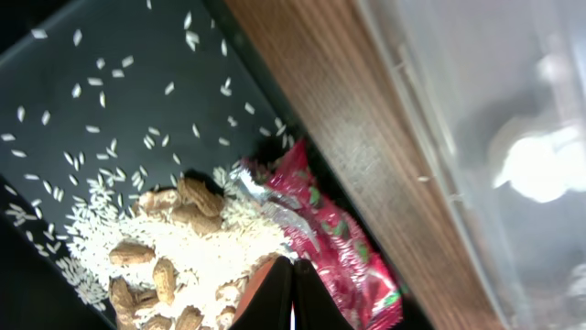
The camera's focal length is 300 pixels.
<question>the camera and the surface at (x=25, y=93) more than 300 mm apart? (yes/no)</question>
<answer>no</answer>
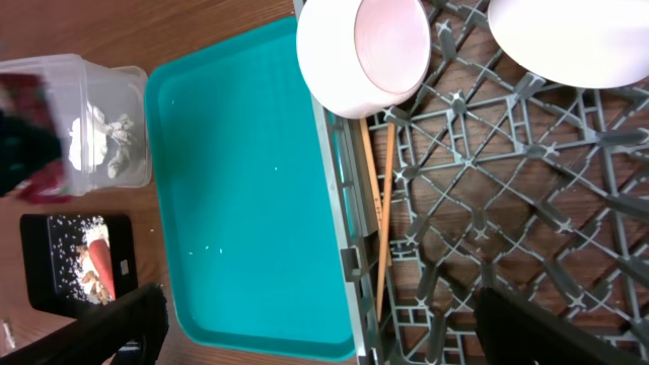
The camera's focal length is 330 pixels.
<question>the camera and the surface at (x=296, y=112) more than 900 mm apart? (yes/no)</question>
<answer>no</answer>
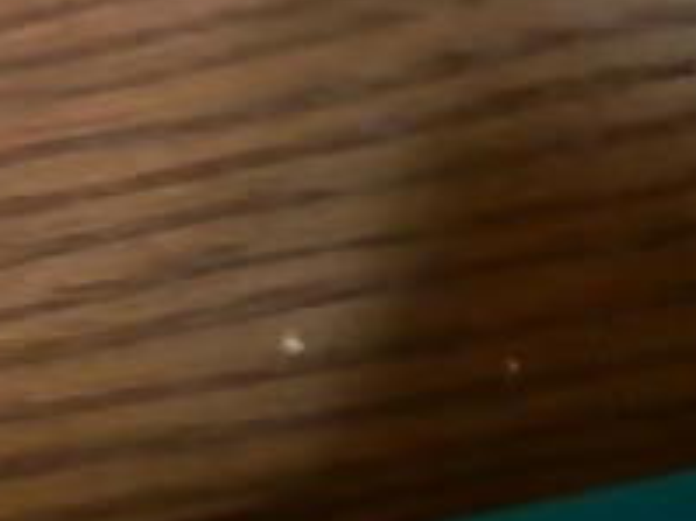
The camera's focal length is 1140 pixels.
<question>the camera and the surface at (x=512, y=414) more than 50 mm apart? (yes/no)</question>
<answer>yes</answer>
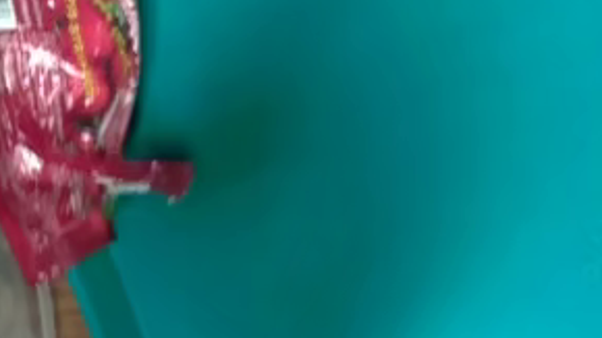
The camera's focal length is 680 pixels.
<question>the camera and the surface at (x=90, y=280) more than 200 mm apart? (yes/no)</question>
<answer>yes</answer>
